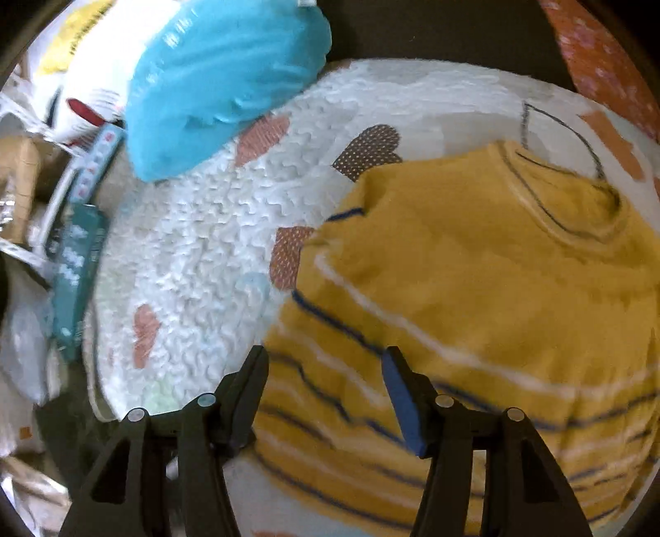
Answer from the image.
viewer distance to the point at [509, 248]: 5 in
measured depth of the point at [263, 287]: 9 in
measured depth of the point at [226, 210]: 11 in
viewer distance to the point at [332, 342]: 7 in
